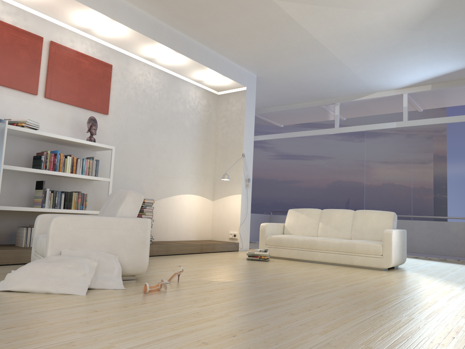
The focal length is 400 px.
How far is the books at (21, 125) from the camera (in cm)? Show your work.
Opposite edges: (8, 121), (39, 126)
Physical size ≈ 39.1 cm
Size in the image = √((39 − 8)² + (126 − 121)²) = 31 px
Depth = focal length × physical size / size in the image = 400 × 39.1 / 31 = 504.5 cm
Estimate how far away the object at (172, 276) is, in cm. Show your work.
Opposite edges: (166, 283), (182, 267)
Physical size ≈ 22.1 cm
Size in the image = √((182 − 166)² + (283 − 267)²) = 23 px
Depth = focal length × physical size / size in the image = 400 × 22.1 / 23 = 384.3 cm
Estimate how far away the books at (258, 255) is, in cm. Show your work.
Opposite edges: (247, 255), (270, 255)
Physical size ≈ 35.3 cm
Size in the image = 270 − 247 = 23 px
Depth = focal length × physical size / size in the image = 400 × 35.3 / 23 = 613.9 cm
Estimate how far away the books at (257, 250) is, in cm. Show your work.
Opposite edges: (247, 250), (268, 250)
Physical size ≈ 31.2 cm
Size in the image = 268 − 247 = 21 px
Depth = focal length × physical size / size in the image = 400 × 31.2 / 21 = 594.3 cm
